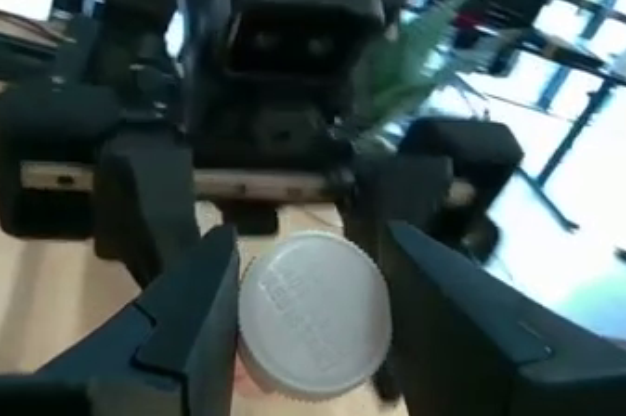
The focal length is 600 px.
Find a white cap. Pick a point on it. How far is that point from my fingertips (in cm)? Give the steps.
Where the fingertips would meet: pixel (316, 248), depth ≈ 10.9 cm
White cap: pixel (311, 312), depth ≈ 9.1 cm
Ahead = object depth − fingertip depth = 9.1 − 10.9 = -1.8 cm
Right of the fingertips ≈ -0.2 cm
Down from the fingertips ≈ 0.7 cm
Distance = √(ahead² + right² + down²) = √((-1.8)² + (-0.2)² + 0.7²) = 1.9 cm
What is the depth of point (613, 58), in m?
2.706
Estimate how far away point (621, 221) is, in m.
3.217
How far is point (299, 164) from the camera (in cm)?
21.9
